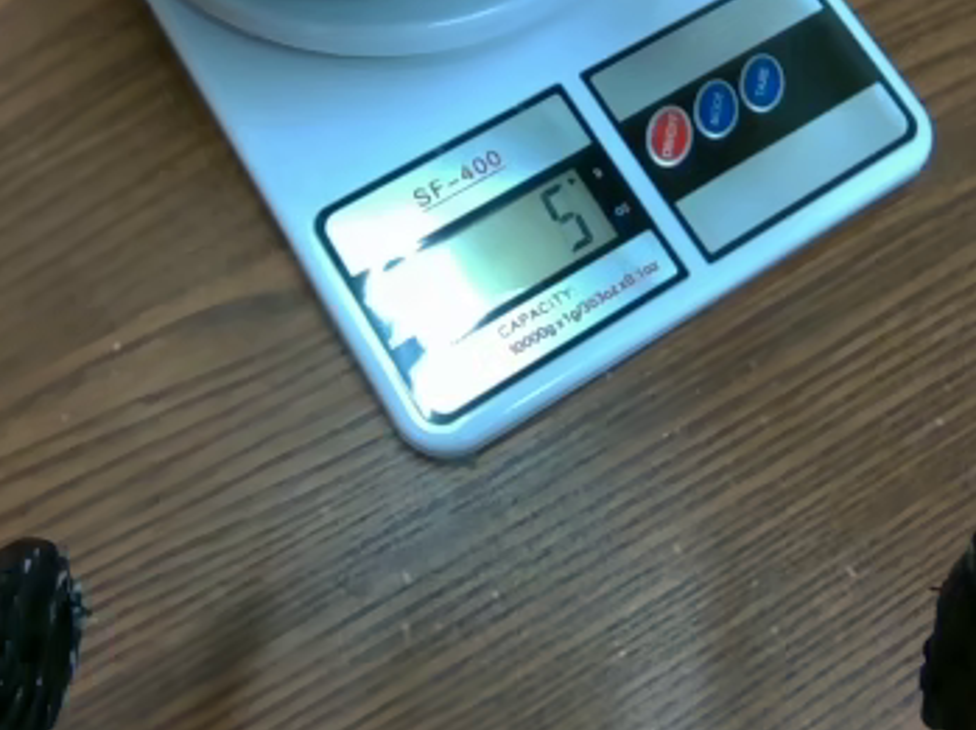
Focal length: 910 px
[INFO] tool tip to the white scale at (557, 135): 5 inches.
